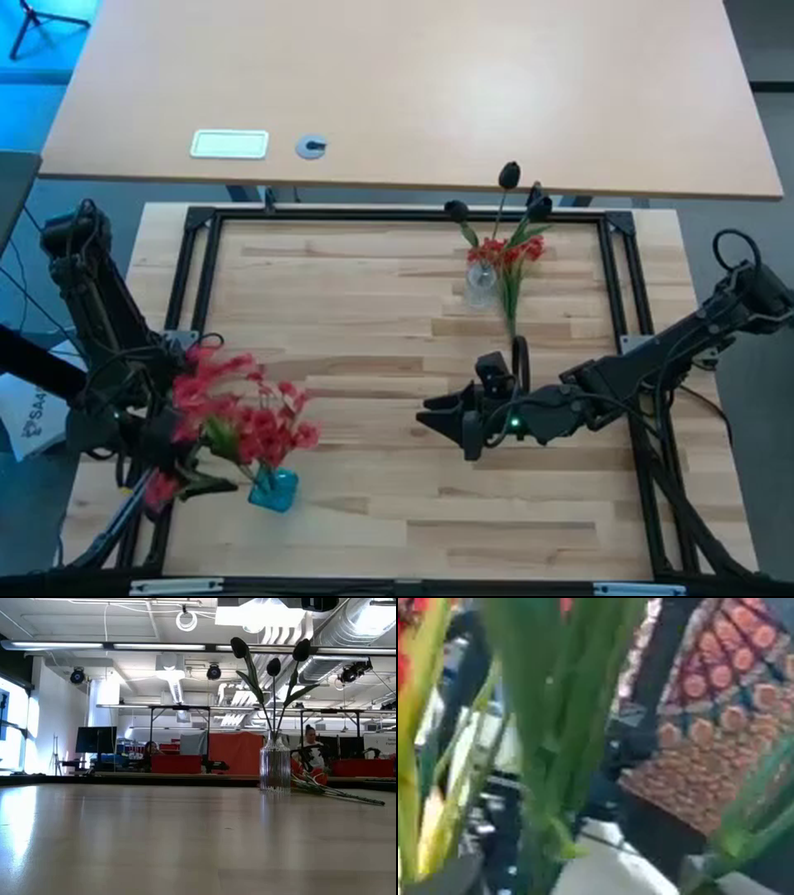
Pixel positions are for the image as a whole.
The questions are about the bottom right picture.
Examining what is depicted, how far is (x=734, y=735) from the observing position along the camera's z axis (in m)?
2.58

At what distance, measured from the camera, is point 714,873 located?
97 millimetres

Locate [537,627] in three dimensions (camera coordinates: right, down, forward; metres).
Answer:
(-0.009, -0.018, 0.093)

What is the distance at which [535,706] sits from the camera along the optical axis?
0.10m

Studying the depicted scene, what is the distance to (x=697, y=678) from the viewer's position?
274.3 cm

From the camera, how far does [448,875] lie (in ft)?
0.30

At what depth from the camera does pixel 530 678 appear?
0.10 metres

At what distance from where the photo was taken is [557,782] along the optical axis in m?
0.10

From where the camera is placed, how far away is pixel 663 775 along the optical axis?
9.098 ft

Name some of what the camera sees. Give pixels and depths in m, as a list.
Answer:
- stems (532, 724): 0.097 m
